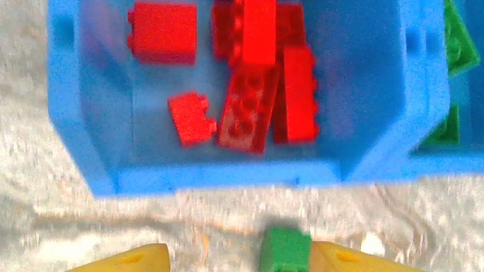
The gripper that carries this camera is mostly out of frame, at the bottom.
(1) Hand frame: the red bricks seen at (257, 71)'s up/down offset from the tool axis?
Options: up: 2.7 cm | down: 2.7 cm
Solution: up: 2.7 cm
(2) Sideways adjustment for the red bricks seen at (257, 71) (cm)?
Solution: Right: 1.3 cm.
(3) what's the forward distance to the red bricks seen at (257, 71) from the fingertips along the gripper's pointing direction
Options: 13.1 cm | 4.7 cm | 7.9 cm
Solution: 13.1 cm
(4) What forward distance along the approach axis separates the fingertips from the green brick seen at (285, 257)?
Options: 8.7 cm | 4.9 cm
Solution: 8.7 cm
(5) In this picture, the green brick seen at (285, 257) is left of the gripper or right?
Options: left | right
Solution: right
